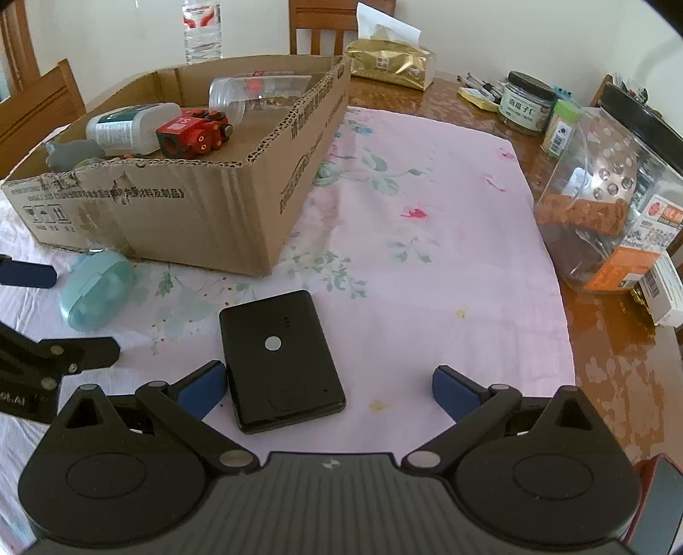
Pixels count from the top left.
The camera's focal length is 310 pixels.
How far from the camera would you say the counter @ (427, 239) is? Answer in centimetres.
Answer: The counter @ (427, 239) sits about 20.4 centimetres away.
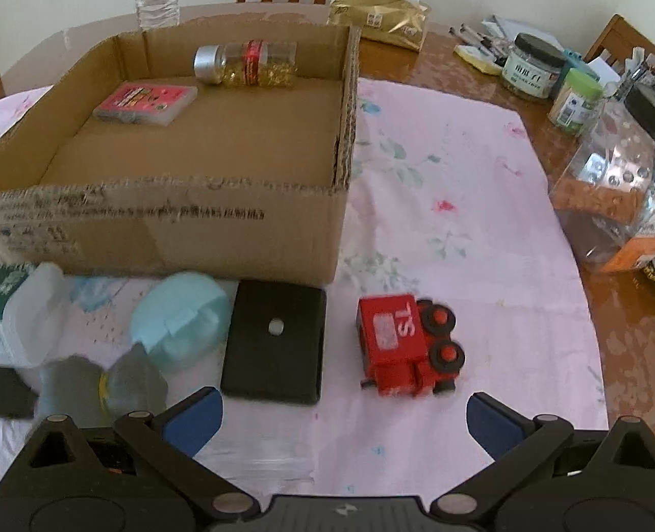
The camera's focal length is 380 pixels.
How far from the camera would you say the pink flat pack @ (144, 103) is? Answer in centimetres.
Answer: The pink flat pack @ (144, 103) sits about 28.5 centimetres away.
